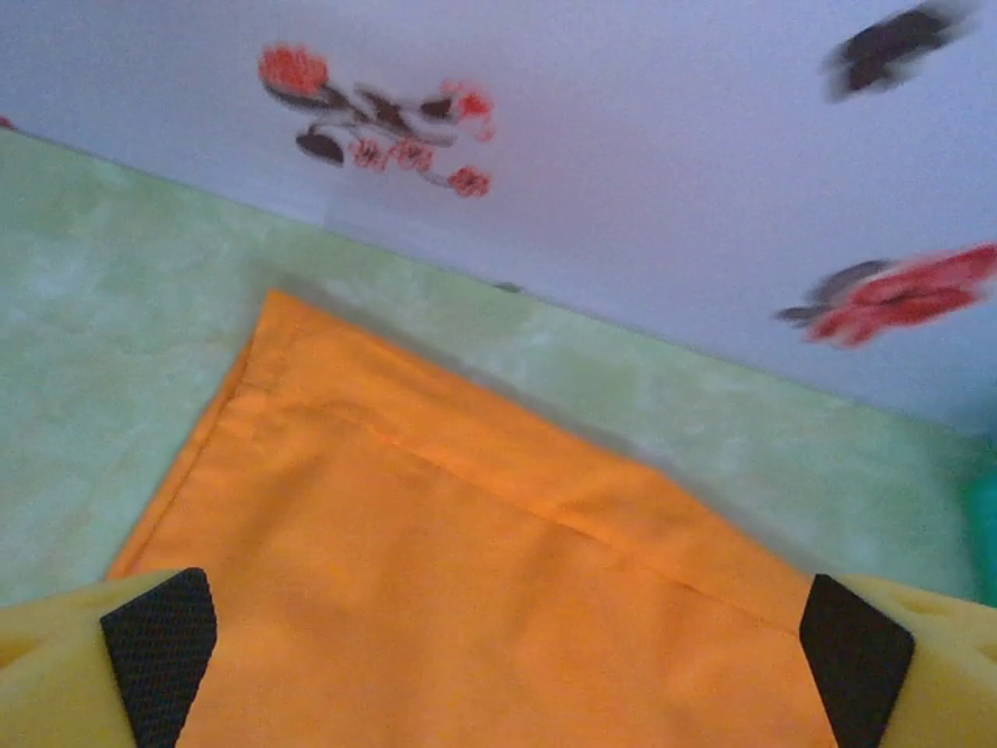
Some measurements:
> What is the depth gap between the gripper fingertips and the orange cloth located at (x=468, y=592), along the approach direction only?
151 mm
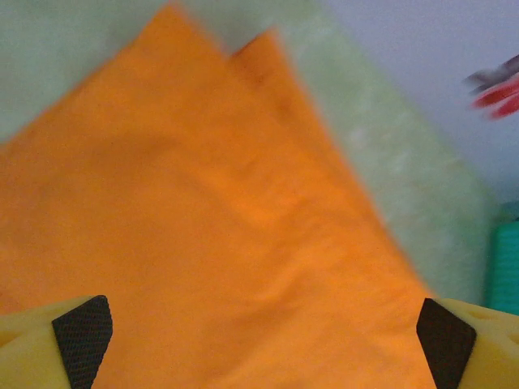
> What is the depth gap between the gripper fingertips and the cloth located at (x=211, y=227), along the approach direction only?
88 mm
